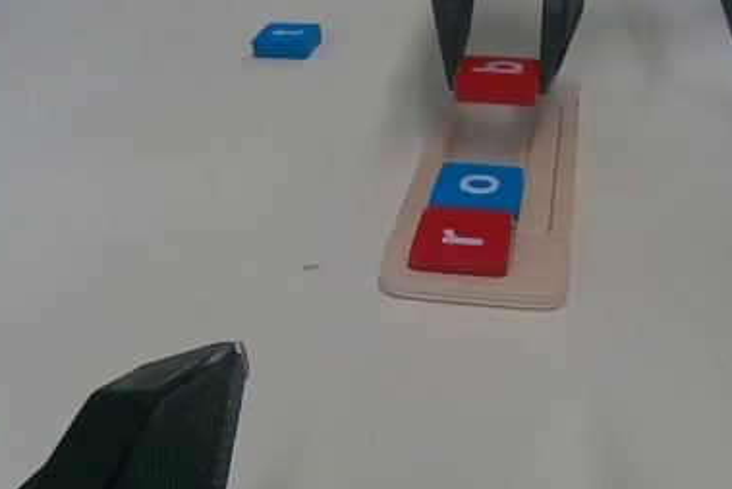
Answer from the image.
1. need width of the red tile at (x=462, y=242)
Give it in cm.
About 3.3cm
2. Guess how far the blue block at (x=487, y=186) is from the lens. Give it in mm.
About 292mm
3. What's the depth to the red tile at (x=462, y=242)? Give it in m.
About 0.262m
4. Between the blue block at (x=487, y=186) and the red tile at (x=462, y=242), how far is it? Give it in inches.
About 1.5in
